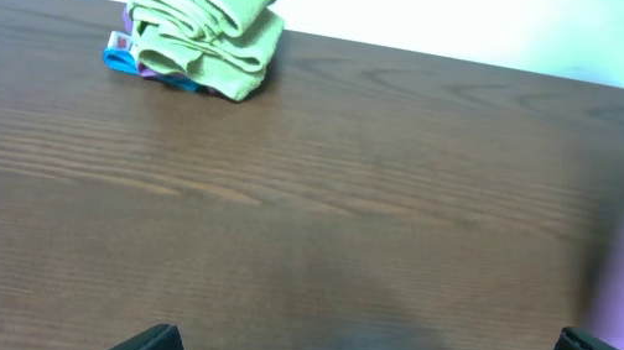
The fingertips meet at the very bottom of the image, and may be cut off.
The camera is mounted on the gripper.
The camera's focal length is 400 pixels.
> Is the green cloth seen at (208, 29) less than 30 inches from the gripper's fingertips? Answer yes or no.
Yes
